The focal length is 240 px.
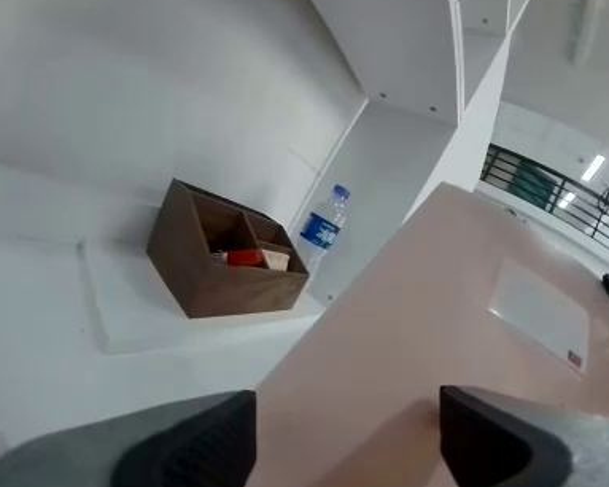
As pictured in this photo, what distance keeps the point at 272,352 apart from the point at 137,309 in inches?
6.51

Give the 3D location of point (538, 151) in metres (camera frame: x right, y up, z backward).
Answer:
(4.255, 1.941, -3.163)

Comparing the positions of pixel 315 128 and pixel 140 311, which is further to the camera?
pixel 315 128

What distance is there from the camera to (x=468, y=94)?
1.363ft

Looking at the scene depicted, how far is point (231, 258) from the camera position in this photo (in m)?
0.273

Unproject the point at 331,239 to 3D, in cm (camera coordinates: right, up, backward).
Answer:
(4.8, 0.8, -43.4)

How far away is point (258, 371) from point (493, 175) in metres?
5.201

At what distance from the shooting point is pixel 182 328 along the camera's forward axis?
23.6cm

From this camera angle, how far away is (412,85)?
0.413m

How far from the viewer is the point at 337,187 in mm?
431

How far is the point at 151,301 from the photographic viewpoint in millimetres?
252

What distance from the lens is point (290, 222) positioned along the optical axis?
625mm

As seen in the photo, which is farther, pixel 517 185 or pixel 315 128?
pixel 517 185

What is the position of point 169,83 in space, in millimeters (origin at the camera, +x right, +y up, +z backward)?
(-205, 236, -317)

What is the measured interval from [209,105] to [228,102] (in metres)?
0.034

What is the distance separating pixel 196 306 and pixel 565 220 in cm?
519.3

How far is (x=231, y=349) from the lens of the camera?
26.1 cm

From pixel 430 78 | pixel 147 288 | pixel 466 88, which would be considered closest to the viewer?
pixel 147 288

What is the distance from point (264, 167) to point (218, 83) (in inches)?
7.27

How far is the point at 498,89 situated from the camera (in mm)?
1261

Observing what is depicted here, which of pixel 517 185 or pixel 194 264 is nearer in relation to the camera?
pixel 194 264

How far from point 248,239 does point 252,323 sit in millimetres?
120

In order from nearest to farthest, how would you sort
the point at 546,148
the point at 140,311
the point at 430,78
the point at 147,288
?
1. the point at 140,311
2. the point at 147,288
3. the point at 430,78
4. the point at 546,148
